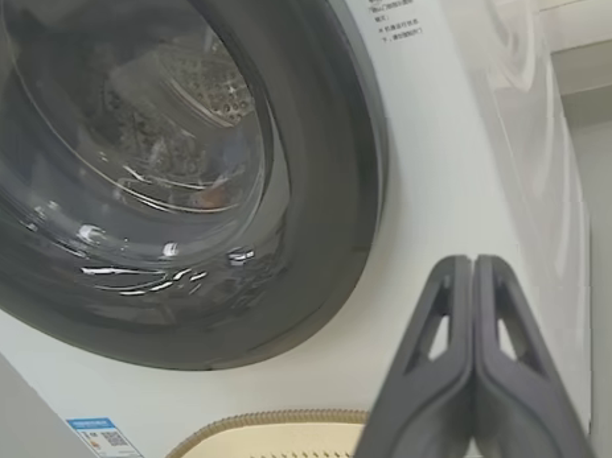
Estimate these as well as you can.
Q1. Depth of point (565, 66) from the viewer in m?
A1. 1.114 m.

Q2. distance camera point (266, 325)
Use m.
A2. 0.543 m.

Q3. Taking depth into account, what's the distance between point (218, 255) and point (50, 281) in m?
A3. 0.166 m.

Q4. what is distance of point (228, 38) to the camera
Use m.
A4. 0.431 m.

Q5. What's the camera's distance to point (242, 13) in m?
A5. 0.406 m.

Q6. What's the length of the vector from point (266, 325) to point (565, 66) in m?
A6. 0.849 m.

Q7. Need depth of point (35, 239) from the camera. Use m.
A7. 0.637 m.

